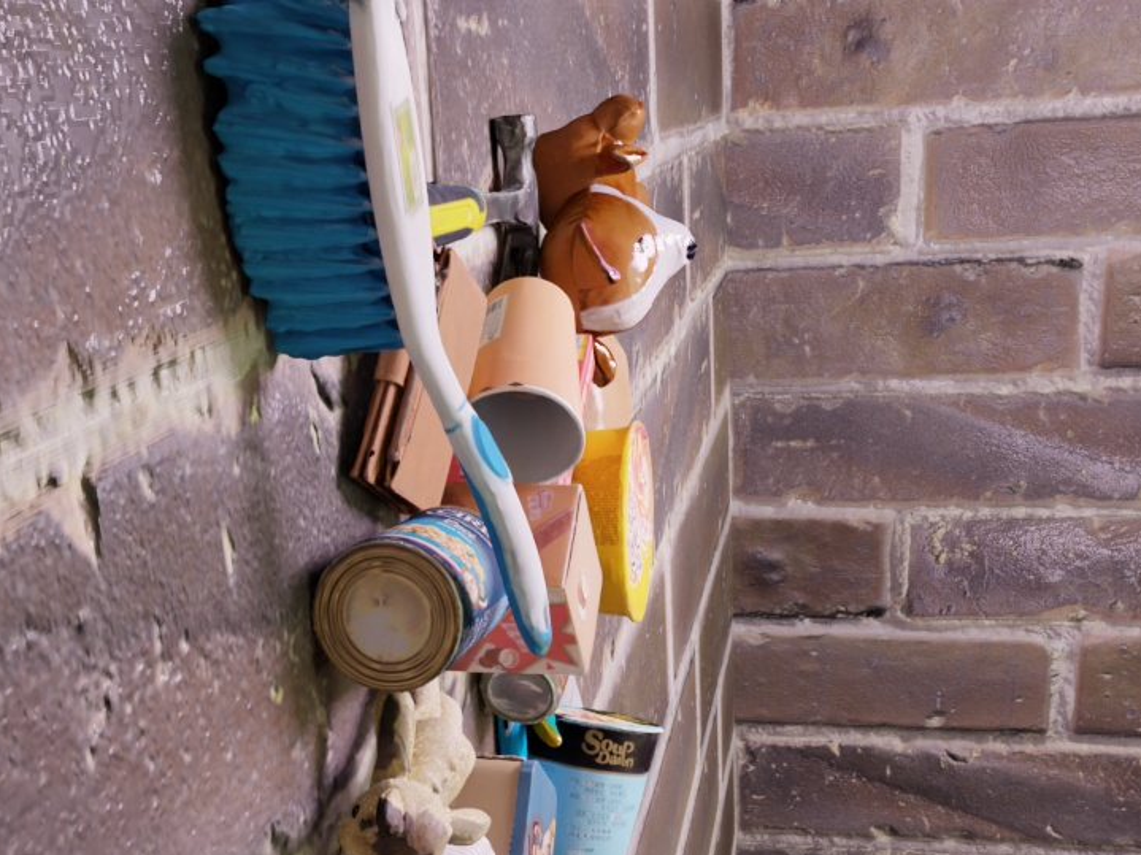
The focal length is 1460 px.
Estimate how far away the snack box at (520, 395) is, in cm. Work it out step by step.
Edges: (592, 338), (449, 501)
True size: about 14.1 cm
Apparent size = sqrt((592 - 449)^2 + (501 - 338)^2) = 217 px
Depth = focal length * true size / apparent size = 1460 * 14.1 / 217 = 94.9 cm
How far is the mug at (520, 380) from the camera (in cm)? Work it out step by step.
Edges: (522, 277), (529, 484)
True size: about 12.6 cm
Apparent size = sqrt((529 - 522)^2 + (484 - 277)^2) = 207 px
Depth = focal length * true size / apparent size = 1460 * 12.6 / 207 = 88.9 cm
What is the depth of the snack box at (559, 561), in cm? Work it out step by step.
Edges: (525, 485), (525, 673)
True size: about 11.3 cm
Apparent size = 673 - 485 = 188 px
Depth = focal length * true size / apparent size = 1460 * 11.3 / 188 = 87.8 cm
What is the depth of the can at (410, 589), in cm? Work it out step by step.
Edges: (320, 647), (499, 562)
True size: about 9.9 cm
Apparent size = sqrt((499 - 320)^2 + (647 - 562)^2) = 198 px
Depth = focal length * true size / apparent size = 1460 * 9.9 / 198 = 73.0 cm
